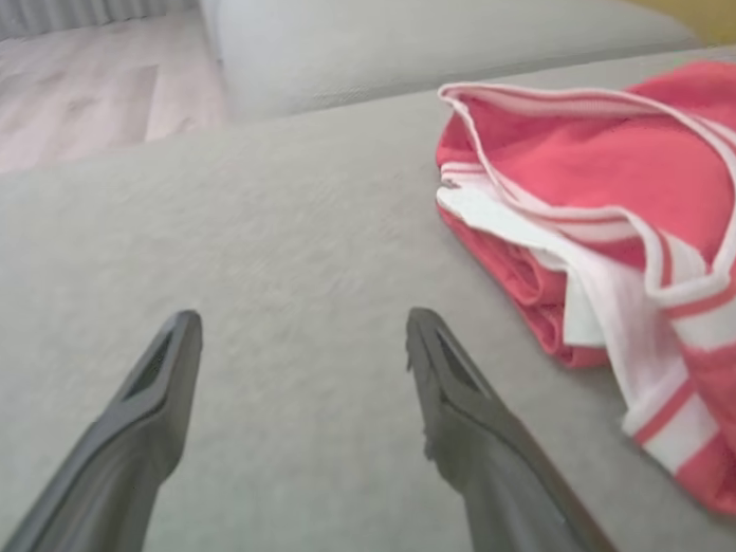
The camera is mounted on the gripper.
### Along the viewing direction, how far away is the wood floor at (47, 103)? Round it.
1.73 metres.

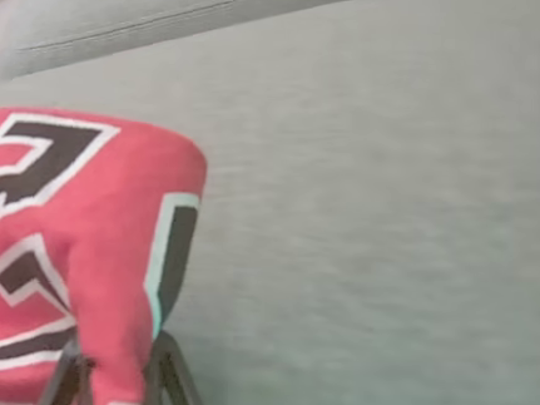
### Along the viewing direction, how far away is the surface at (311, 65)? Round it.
0.27 metres.

